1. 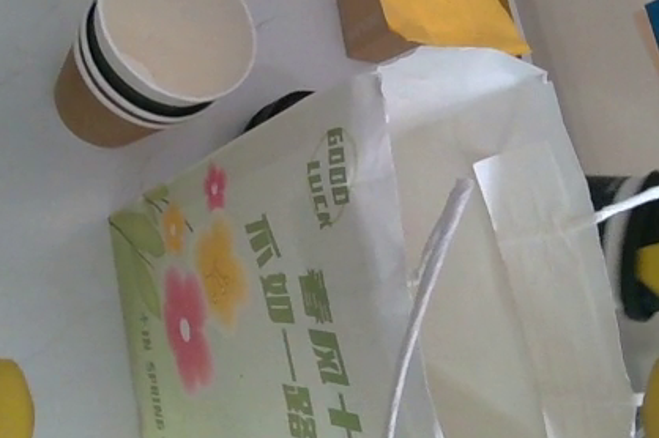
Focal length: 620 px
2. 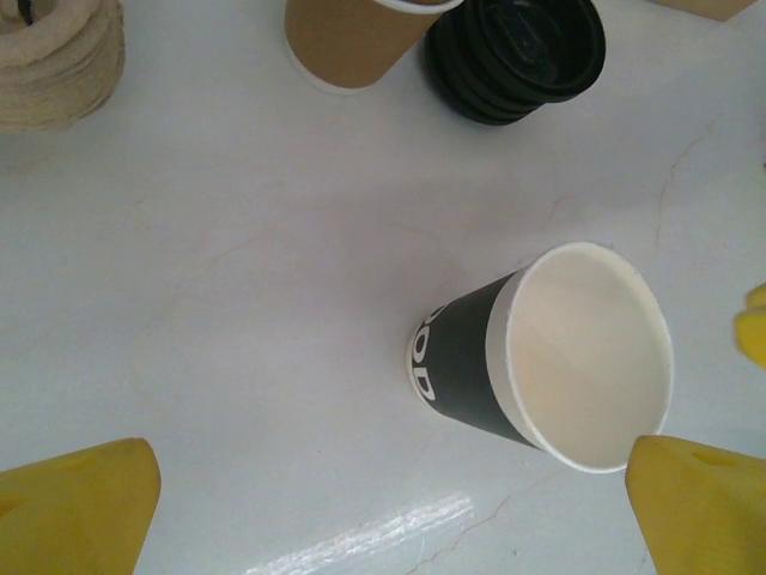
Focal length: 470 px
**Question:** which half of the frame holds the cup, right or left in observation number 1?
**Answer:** left

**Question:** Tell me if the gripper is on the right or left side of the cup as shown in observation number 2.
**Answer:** left

